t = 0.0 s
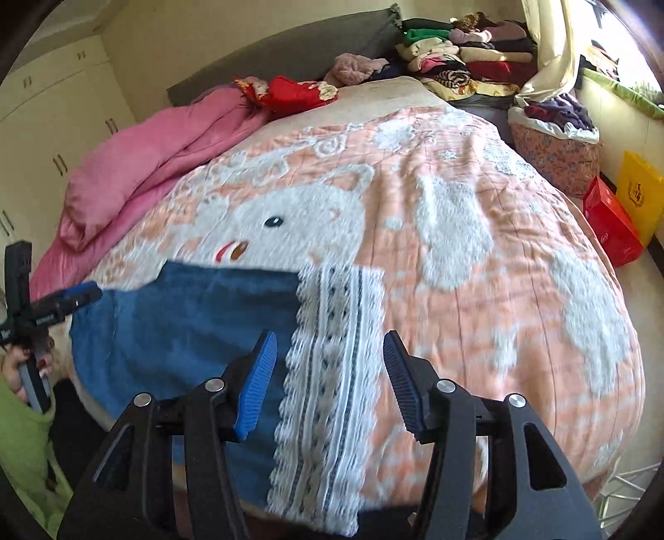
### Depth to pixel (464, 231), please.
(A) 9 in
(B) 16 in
A

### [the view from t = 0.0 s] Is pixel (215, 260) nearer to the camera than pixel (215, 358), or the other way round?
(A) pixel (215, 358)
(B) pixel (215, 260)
A

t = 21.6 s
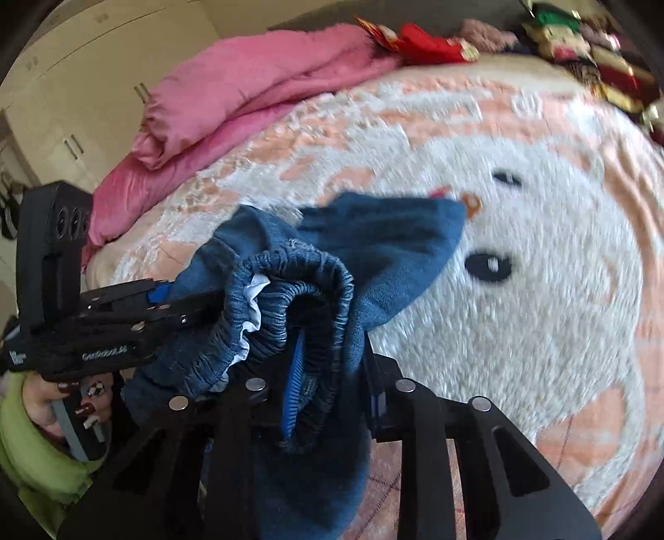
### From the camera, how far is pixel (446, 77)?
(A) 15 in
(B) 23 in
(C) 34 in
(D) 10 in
A

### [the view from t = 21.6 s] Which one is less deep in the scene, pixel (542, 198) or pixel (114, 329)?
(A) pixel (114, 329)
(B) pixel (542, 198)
A

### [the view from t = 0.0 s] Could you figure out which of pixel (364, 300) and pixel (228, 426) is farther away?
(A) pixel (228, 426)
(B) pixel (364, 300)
B

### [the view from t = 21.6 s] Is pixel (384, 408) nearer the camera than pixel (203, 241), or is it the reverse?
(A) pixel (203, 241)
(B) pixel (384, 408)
B

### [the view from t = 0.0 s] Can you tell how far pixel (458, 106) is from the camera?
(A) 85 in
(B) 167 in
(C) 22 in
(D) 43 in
D

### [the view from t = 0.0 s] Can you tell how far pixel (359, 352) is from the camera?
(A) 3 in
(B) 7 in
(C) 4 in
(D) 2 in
B

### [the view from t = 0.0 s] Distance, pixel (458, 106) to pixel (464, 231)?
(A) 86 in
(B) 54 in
B

